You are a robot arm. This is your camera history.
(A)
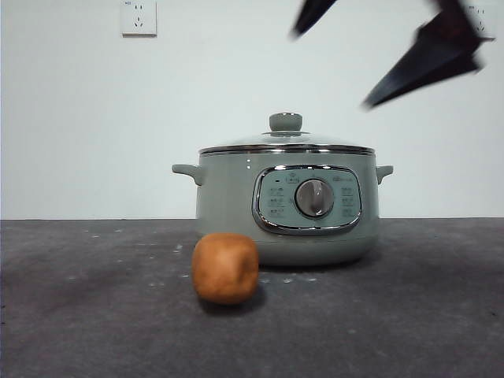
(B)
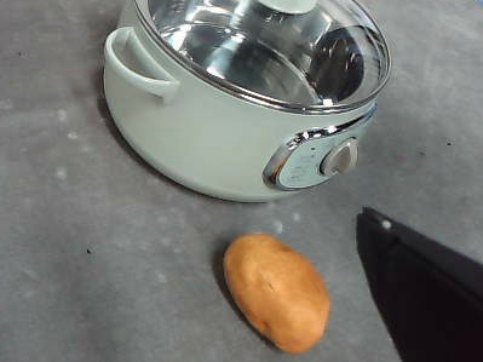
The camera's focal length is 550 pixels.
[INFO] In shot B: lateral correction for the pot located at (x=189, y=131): right
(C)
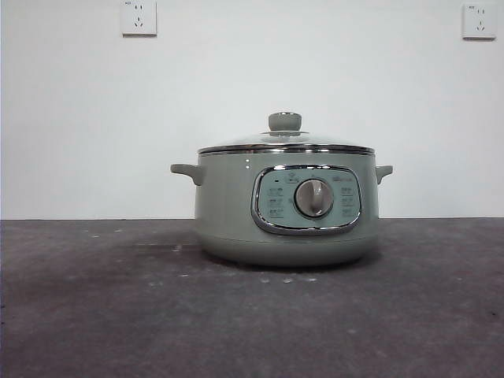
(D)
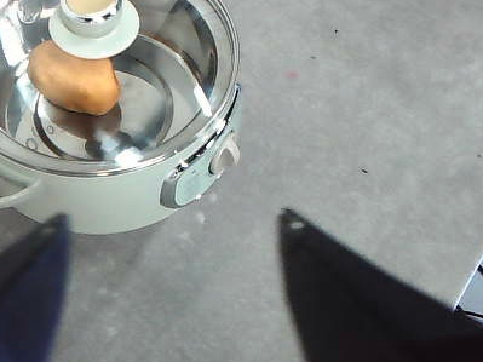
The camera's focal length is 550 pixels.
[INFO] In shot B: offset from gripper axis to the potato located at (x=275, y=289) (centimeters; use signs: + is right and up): (7, -18)
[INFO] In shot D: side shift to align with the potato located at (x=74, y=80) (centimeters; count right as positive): -9
